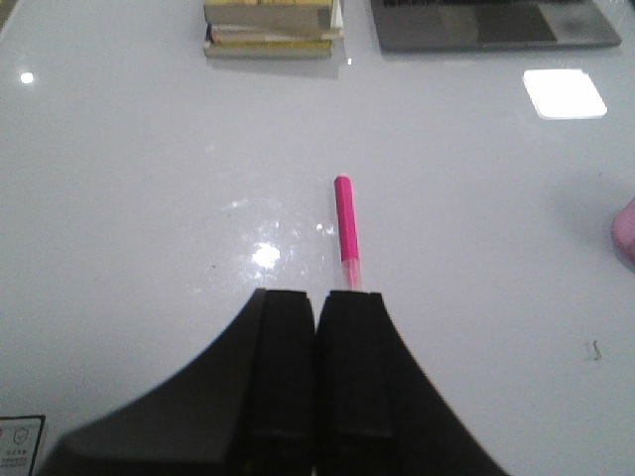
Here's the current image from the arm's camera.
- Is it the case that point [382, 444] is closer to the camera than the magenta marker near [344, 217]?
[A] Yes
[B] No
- A
